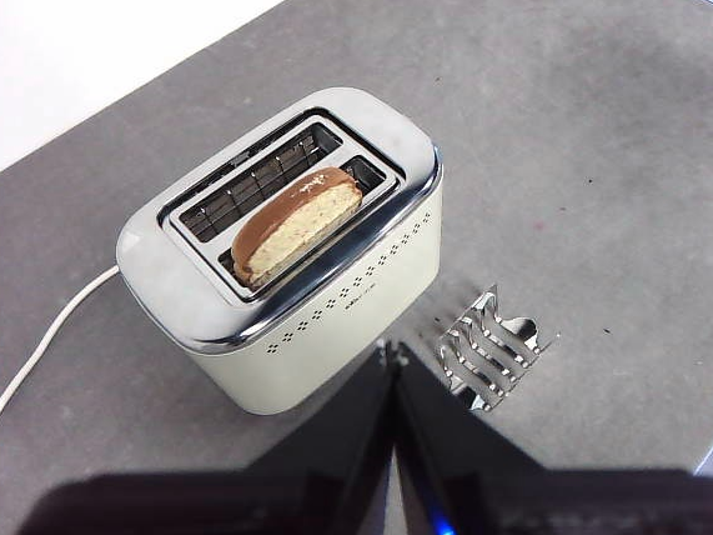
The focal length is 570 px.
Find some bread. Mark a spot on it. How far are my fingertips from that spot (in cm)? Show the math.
Where the fingertips would meet: pixel (392, 361), depth ≈ 13.3 cm
Bread: pixel (321, 201), depth ≈ 41.8 cm
Forward = object depth − fingertip depth = 41.8 − 13.3 = 28.5 cm
Right of the fingertips ≈ -5.3 cm
Down from the fingertips ≈ -6.0 cm
Straight-line distance = √(forward² + right² + down²) = √(28.5² + (-5.3)² + (-6.0)²) = 29.6 cm
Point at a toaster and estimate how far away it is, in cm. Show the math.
Location: (274, 340)
Opposite edges: (176, 341), (425, 134)
Size in the image = √((425 − 176)² + (341 − 134)²) = 324 px
True size ≈ 24.9 cm
Depth = focal length × true size / size in the image = 570 × 24.9 / 324 = 43.8 cm
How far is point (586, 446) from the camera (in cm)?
50.5
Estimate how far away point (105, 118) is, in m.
0.755
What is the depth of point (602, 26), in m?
0.796
